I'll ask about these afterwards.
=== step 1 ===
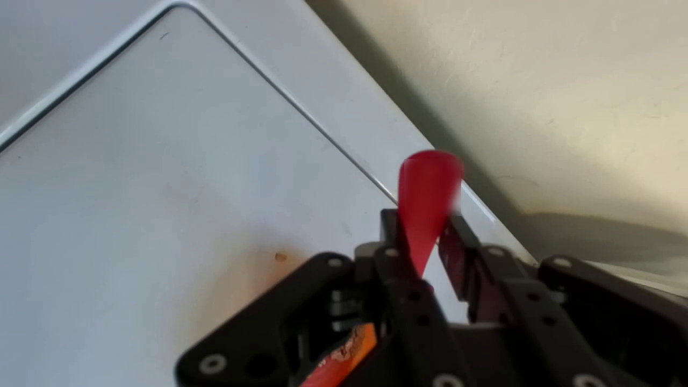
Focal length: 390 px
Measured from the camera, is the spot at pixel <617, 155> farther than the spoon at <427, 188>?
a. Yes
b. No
a.
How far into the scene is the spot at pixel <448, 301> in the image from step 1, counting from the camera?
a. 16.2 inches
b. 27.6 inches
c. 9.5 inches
a.
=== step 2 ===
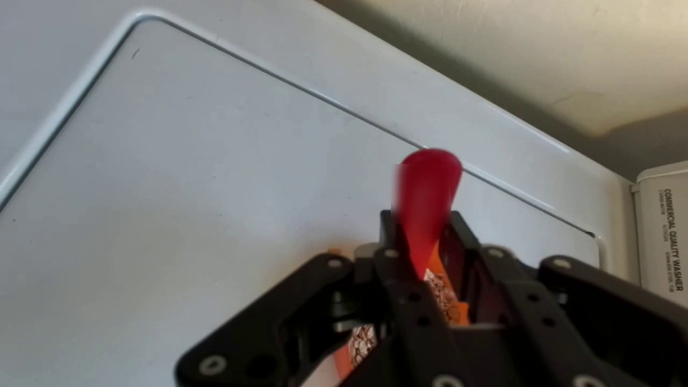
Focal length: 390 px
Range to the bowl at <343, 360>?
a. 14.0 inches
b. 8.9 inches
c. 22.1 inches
b.
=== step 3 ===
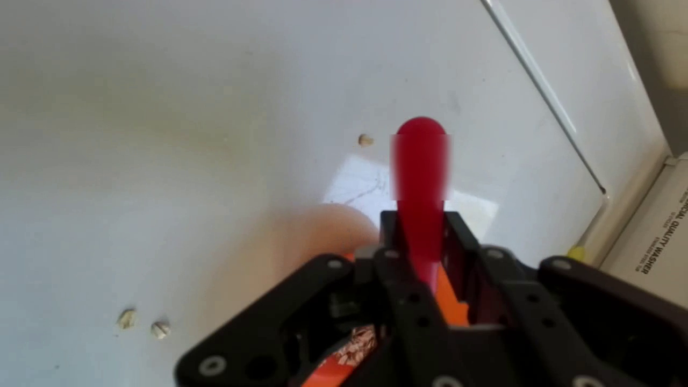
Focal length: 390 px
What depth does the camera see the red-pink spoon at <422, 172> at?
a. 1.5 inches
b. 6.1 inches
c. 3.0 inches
b.
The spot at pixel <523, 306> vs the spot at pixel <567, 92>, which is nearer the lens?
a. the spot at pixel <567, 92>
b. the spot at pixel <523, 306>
b.
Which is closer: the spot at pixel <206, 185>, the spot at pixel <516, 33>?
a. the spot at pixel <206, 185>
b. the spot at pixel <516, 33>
a.
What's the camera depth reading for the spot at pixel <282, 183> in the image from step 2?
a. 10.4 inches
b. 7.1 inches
a.
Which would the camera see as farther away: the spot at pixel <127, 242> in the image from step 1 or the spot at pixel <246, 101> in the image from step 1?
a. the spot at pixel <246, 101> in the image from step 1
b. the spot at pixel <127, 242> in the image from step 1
a.
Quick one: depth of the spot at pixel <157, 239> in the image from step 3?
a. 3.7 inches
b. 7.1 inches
b.
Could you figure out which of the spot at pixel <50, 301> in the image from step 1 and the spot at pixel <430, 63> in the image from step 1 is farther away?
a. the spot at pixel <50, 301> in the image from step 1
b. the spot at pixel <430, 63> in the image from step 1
b.
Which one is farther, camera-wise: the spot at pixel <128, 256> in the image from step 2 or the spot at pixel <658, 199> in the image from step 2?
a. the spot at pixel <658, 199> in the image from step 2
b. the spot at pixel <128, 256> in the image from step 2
a.
